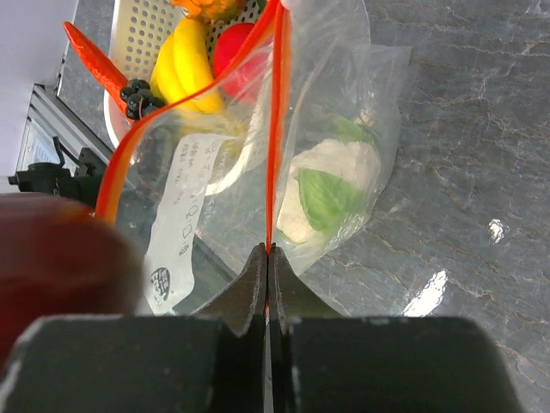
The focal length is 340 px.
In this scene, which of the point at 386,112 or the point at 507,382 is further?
the point at 386,112

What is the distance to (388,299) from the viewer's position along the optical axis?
0.359 metres

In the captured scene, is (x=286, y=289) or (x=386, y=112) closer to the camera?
(x=286, y=289)

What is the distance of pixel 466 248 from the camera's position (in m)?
0.316

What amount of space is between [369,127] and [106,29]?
1.550 feet

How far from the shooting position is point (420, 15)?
312 millimetres

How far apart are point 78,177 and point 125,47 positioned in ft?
0.737

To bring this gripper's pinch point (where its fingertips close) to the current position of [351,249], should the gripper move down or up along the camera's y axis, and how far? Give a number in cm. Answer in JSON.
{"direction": "down", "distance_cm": 2.6}

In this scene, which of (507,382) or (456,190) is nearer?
(507,382)

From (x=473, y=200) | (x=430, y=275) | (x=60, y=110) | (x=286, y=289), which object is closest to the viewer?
(x=286, y=289)

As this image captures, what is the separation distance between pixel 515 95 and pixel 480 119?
0.030 metres

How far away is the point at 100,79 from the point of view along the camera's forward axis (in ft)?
1.305

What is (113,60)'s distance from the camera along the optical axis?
0.413 meters

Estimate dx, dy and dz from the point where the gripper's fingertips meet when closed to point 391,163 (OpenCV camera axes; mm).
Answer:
(121, -66, 191)

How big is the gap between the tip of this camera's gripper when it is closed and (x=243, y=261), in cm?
30.1

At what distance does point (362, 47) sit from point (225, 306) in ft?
1.095

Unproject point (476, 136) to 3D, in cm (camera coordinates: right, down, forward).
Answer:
(18.3, -6.4, 30.1)

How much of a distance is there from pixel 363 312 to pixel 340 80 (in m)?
0.252

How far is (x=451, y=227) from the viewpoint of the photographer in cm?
32.0

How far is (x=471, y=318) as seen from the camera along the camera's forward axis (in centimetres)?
32.0

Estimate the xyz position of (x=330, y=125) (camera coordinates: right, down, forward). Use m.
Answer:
(0.056, -0.081, 0.333)

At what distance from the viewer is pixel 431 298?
33.6 cm

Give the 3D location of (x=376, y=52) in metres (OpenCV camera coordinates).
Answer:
(0.104, -0.155, 0.335)

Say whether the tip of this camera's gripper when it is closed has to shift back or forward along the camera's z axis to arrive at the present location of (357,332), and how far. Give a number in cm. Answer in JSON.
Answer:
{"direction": "back", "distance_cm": 11.6}

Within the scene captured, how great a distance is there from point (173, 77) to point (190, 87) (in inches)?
1.23

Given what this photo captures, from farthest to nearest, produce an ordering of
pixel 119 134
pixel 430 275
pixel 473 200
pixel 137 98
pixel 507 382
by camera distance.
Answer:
1. pixel 119 134
2. pixel 137 98
3. pixel 430 275
4. pixel 473 200
5. pixel 507 382

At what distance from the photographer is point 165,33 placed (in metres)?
0.444
